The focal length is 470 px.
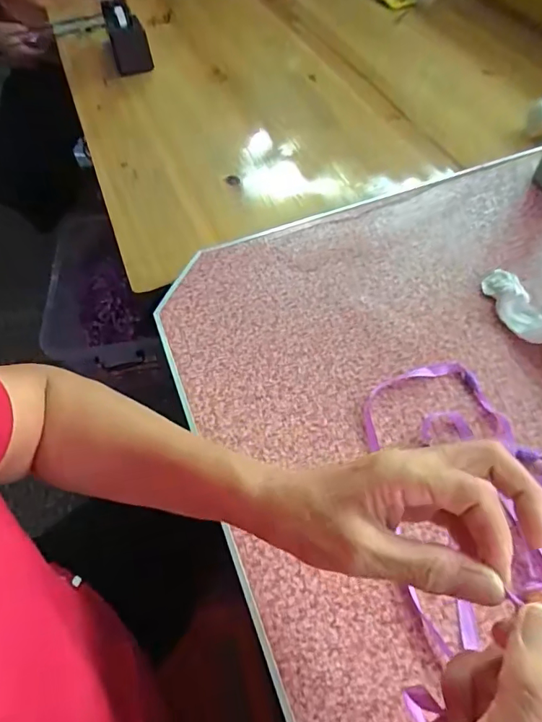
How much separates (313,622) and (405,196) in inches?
17.73

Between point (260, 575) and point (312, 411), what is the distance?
13.7 centimetres

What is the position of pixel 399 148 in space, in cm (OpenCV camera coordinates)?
(20.0, -32.8, 70.2)

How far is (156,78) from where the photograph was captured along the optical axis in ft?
2.521

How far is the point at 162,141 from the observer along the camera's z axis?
78.4cm

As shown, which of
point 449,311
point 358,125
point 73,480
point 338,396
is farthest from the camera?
point 358,125

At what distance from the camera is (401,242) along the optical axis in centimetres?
51.2

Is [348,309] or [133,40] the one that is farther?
[133,40]

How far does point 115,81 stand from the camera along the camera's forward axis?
811mm

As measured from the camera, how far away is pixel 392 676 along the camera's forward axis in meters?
0.309

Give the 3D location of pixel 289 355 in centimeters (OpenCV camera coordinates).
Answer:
(1.9, -0.6, 44.5)

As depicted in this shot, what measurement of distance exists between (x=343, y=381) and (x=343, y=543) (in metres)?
0.206

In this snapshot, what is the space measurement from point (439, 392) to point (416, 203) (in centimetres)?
24.5

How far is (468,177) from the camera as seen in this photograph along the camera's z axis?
1.827ft

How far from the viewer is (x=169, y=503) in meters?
0.330

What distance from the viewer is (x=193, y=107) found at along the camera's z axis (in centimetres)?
77.1

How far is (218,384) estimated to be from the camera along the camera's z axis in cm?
43.1

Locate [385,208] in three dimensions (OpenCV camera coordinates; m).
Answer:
(0.135, -0.178, 0.534)

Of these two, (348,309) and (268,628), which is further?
(348,309)

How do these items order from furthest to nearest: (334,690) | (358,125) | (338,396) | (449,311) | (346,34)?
(346,34) → (358,125) → (449,311) → (338,396) → (334,690)

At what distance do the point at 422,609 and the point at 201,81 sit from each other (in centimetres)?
81.0

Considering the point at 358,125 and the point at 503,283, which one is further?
the point at 358,125

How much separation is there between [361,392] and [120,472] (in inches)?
8.35
